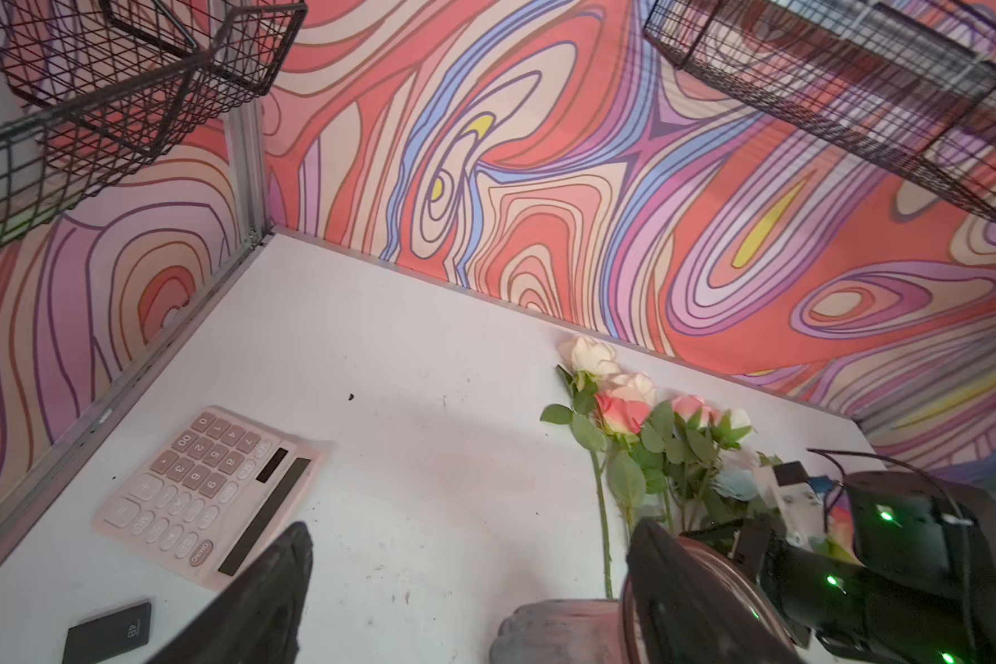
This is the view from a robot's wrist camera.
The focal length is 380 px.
Looking at the picture, is the small black card to the right or to the left of the fingertips?
a. left b. right
Answer: a.
The pink calculator right or left of gripper?
a. left b. right
Answer: a.
To increase the distance from the small black card, which vertical direction in the image should the gripper take?
a. up b. down
Answer: a.
